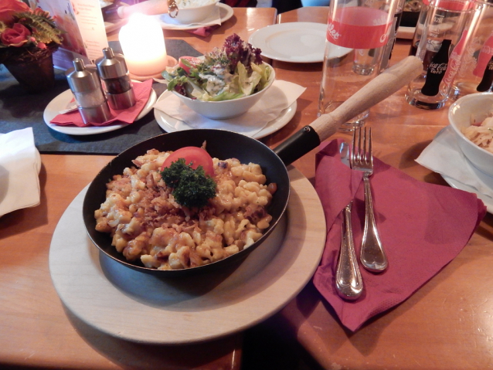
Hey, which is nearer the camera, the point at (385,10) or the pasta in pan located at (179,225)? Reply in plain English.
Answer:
Pretty sure it's the pasta in pan located at (179,225).
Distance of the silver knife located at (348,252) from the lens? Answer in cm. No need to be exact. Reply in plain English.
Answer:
About 40 cm.
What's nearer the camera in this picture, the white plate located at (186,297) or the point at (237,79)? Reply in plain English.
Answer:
The white plate located at (186,297) is nearer the lens.
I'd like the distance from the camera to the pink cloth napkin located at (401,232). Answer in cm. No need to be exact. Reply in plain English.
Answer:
I'd say 43 cm.
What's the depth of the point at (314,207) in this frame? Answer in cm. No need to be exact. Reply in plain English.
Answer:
Approximately 44 cm.
